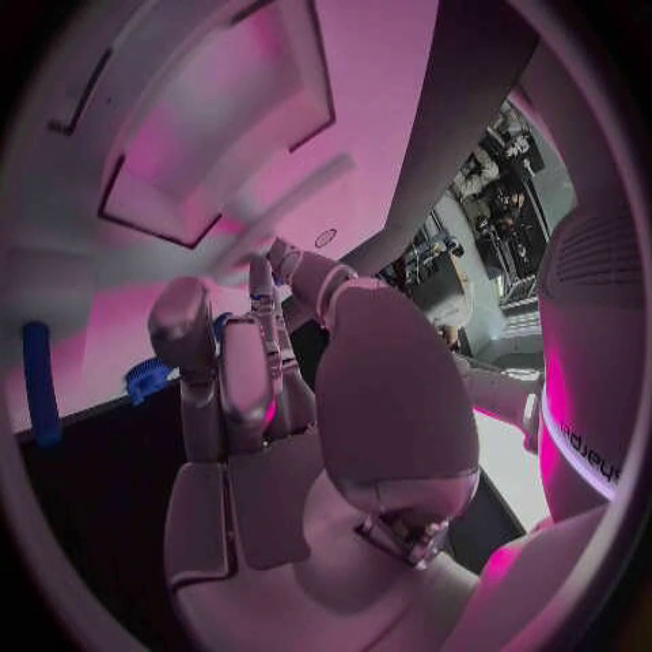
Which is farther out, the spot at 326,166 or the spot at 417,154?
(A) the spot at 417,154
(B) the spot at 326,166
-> A
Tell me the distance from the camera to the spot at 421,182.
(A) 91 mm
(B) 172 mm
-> B
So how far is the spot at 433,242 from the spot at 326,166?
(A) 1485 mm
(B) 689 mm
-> A
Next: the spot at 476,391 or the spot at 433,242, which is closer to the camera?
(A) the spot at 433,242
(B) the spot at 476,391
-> B
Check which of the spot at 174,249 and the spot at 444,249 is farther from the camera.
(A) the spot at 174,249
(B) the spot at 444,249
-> B
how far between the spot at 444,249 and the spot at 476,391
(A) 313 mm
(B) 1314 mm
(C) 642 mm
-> B
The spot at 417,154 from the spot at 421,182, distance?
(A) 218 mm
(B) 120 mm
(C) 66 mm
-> C
